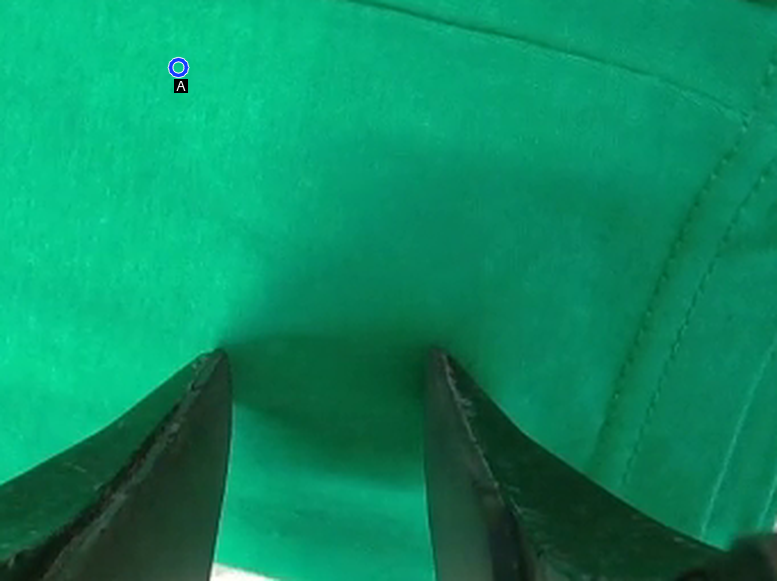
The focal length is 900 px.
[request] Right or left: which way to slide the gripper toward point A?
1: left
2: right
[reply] 1
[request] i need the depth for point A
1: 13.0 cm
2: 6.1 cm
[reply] 1
